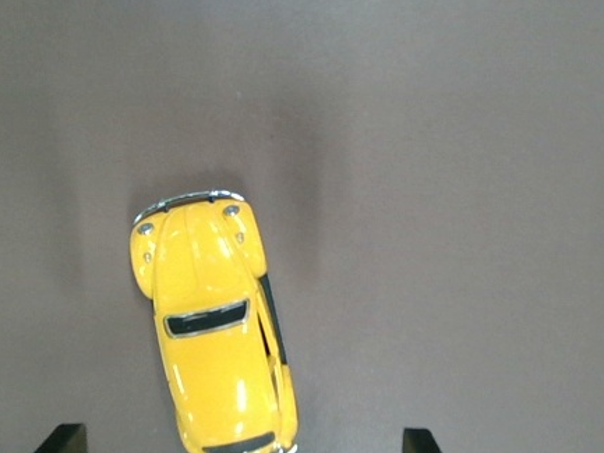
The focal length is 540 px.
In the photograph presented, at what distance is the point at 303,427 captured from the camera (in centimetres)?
22.0

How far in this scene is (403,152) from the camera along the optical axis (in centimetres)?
20.8

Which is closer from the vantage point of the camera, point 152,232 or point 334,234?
point 152,232

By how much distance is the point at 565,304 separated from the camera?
0.23m

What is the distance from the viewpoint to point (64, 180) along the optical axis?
0.20 metres

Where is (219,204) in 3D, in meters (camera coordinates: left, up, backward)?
(0.029, 0.008, -0.191)

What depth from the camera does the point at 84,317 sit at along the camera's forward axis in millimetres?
203

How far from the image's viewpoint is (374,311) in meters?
0.22

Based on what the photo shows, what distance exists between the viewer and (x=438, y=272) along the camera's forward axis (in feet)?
0.71

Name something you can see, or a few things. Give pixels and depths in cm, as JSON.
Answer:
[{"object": "yellow beetle car", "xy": [211, 331], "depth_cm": 17.8}]

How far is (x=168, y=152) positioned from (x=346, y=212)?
0.07 meters

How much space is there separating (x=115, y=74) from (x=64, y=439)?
12.4cm

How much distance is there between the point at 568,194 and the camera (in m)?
0.22

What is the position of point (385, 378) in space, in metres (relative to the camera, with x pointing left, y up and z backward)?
(-0.034, -0.062, -0.221)

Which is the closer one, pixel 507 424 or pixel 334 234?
pixel 334 234

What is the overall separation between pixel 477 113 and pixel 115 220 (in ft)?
0.47

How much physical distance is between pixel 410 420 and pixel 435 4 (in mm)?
164

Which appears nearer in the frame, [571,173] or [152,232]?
[152,232]
